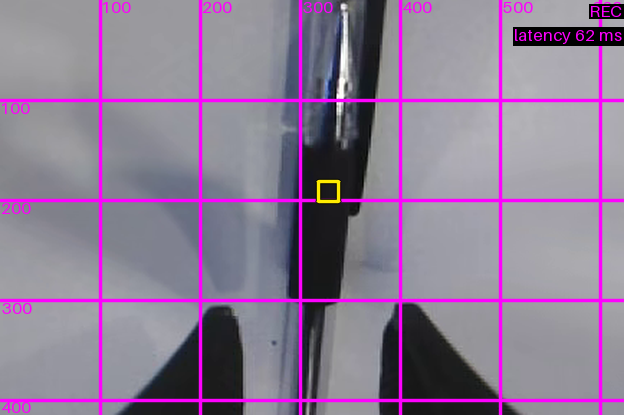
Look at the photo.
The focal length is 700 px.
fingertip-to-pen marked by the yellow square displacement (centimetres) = right 0.4, up 1.8, forward 1.5
